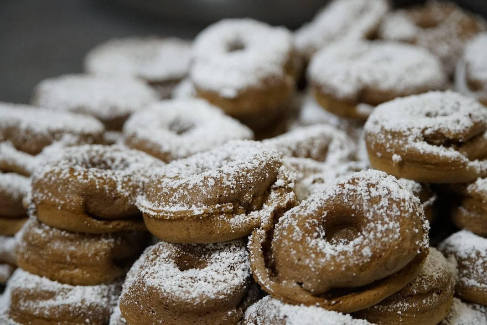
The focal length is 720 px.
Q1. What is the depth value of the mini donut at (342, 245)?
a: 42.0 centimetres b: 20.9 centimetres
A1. b

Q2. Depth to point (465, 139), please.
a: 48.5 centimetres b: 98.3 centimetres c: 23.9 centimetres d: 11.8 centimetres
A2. c

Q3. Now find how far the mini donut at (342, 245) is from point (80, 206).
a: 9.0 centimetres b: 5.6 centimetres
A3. a

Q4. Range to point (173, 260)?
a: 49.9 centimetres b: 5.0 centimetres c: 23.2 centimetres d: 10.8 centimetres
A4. c

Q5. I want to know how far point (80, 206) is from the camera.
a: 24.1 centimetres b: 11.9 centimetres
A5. a

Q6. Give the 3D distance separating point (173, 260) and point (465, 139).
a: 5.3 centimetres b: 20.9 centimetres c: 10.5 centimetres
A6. c

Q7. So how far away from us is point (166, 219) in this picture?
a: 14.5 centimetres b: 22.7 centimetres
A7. b

